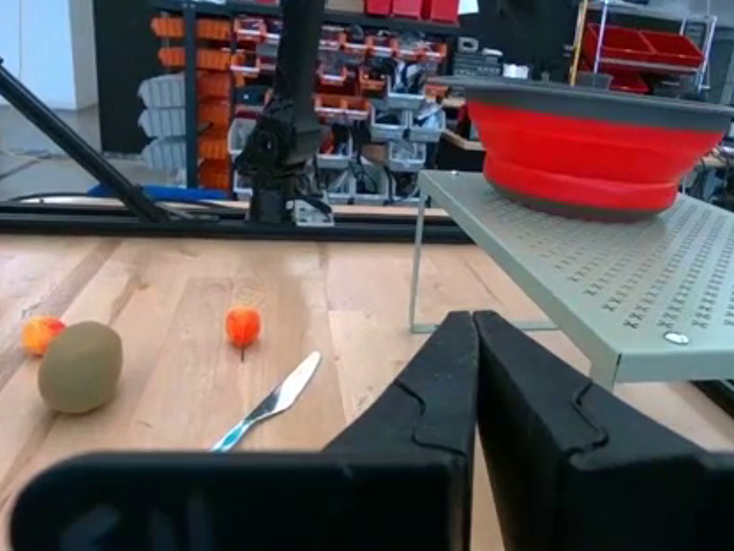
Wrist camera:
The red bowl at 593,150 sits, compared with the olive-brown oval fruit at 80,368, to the right in the photo.
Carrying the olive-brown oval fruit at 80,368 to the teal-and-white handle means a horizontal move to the right in the frame.
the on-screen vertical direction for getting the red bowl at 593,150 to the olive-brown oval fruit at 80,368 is down
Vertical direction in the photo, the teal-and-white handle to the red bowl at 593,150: up.
